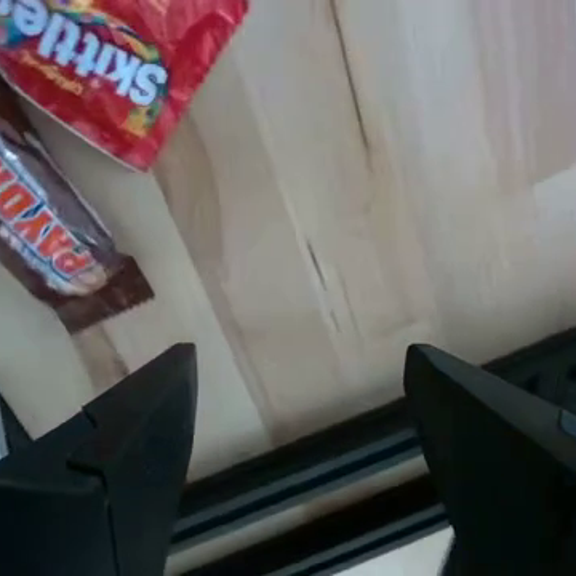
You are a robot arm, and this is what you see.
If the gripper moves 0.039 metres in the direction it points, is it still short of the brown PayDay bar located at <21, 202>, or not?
Yes.
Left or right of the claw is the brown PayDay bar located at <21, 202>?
Left.
